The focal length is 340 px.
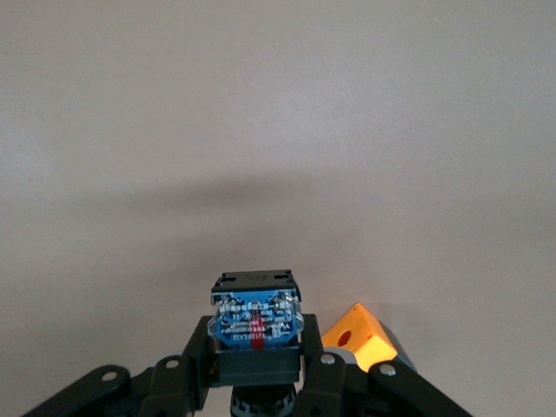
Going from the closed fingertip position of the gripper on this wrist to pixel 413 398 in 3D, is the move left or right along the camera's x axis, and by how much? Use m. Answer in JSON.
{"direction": "right", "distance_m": 0.048}

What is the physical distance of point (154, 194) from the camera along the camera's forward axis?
1.274ft

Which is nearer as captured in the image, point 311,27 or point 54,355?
point 311,27

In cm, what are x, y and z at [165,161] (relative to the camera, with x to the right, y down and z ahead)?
(-13.0, -5.5, 38.2)

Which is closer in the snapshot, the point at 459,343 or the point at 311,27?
the point at 311,27

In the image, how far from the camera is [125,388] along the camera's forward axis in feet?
0.35

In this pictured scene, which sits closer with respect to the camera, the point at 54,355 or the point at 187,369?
the point at 187,369

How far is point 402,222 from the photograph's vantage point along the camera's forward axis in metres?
0.40

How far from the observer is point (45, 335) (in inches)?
16.39

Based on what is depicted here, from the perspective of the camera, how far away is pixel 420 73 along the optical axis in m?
0.37

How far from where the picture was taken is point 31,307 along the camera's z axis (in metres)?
0.41

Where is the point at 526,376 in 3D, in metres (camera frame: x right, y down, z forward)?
(0.325, 0.219, 0.438)

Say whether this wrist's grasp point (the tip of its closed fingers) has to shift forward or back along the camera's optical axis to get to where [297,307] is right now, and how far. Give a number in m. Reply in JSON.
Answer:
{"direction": "back", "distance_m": 0.026}

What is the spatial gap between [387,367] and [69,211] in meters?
0.40

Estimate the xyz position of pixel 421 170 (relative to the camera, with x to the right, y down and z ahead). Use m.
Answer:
(0.164, -0.045, 0.389)

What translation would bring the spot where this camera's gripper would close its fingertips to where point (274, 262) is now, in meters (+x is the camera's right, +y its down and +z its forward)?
(0.004, 0.004, 0.241)

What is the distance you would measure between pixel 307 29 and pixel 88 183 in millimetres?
300

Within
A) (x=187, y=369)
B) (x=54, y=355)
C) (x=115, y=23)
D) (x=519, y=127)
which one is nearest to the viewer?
(x=187, y=369)

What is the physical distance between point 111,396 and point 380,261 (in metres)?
0.35

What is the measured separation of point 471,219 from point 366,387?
1.171ft

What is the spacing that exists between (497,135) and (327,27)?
228 millimetres

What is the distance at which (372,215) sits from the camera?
1.303 ft

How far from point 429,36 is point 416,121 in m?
0.09

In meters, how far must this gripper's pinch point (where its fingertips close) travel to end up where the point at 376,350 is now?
0.23

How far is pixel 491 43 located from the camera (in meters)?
0.36

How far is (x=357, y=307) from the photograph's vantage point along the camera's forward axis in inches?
16.06

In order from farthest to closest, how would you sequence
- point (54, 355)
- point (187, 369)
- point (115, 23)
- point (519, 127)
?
point (54, 355), point (519, 127), point (115, 23), point (187, 369)
